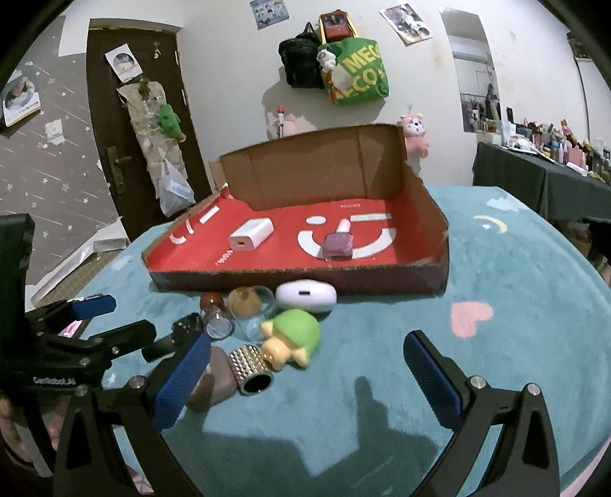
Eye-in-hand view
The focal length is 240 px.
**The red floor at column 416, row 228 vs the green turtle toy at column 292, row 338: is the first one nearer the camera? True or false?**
false

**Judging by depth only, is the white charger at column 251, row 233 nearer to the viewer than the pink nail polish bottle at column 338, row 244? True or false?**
false

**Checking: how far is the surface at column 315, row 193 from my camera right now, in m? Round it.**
I'd say 0.43 m.

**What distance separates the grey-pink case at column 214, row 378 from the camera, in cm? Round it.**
The grey-pink case at column 214, row 378 sits about 15 cm away.

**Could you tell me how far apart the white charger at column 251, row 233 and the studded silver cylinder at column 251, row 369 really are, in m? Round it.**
I'd say 0.21 m.

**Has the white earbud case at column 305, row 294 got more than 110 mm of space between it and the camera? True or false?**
true

